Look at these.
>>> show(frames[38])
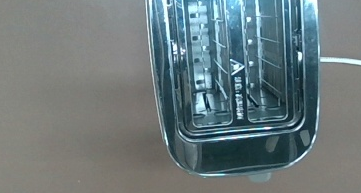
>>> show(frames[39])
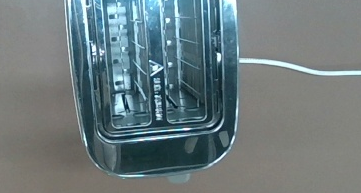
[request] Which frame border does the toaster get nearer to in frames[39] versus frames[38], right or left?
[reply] left
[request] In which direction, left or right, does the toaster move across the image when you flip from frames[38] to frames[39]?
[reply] left
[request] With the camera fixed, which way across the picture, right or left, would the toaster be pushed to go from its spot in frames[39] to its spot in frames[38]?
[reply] right
